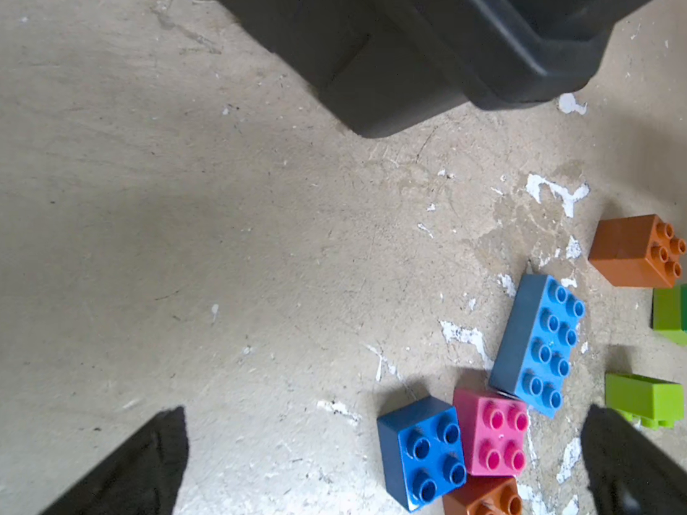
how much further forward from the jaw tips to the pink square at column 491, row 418 67 millimetres or so.
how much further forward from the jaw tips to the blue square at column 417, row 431 56 millimetres or so.
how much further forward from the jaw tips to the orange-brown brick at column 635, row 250 154 millimetres or so.
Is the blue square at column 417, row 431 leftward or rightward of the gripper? Right, no doubt.
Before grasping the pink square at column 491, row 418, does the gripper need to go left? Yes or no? No
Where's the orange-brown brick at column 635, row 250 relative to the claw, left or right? Right, as far as I can tell.
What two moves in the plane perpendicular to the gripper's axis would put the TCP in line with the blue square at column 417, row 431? To line the gripper up with the blue square at column 417, row 431 in its own frame, it should move 11 millimetres to the right and 77 millimetres down.
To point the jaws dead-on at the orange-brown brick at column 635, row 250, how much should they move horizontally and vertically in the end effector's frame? Move the gripper 152 millimetres to the right and 55 millimetres down.
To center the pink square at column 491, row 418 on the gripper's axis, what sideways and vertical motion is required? The in-plane displacement from the gripper axis to the pink square at column 491, row 418 amounts to 47 millimetres to the right and 85 millimetres down.
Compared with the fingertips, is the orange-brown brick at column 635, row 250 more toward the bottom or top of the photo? The orange-brown brick at column 635, row 250 is nearer the top of the photo than the fingertips.
